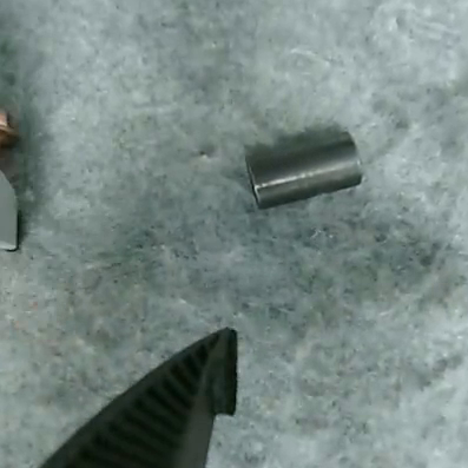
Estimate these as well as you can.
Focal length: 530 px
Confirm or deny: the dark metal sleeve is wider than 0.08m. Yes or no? no
